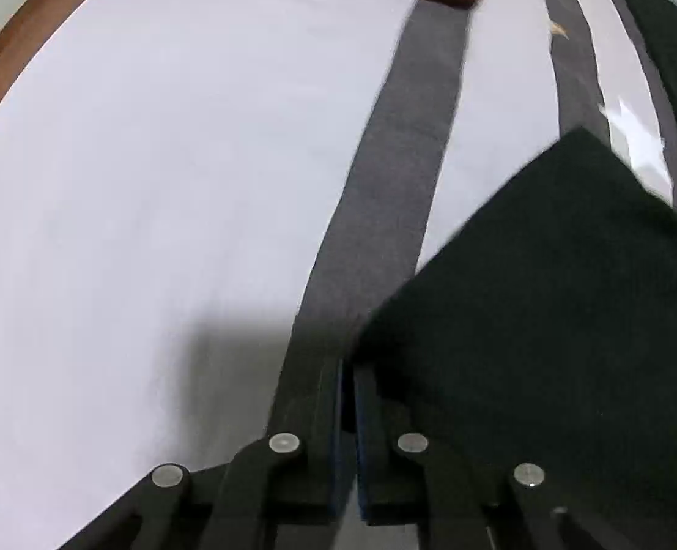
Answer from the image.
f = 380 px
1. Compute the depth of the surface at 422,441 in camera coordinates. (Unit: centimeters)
6.9 centimeters
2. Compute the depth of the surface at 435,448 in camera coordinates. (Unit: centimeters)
6.7 centimeters
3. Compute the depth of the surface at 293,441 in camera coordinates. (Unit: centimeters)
6.8 centimeters
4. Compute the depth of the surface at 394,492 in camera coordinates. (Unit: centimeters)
5.9 centimeters
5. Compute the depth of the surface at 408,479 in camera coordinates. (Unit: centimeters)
6.2 centimeters
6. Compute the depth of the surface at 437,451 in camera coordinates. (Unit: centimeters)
6.6 centimeters
